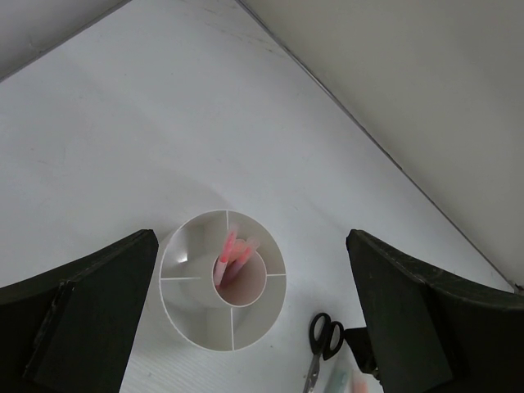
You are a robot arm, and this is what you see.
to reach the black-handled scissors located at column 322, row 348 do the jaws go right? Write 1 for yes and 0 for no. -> 1
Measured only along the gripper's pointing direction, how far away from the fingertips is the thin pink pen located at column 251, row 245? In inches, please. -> 3 inches
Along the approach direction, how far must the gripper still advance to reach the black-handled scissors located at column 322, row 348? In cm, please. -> 5 centimetres
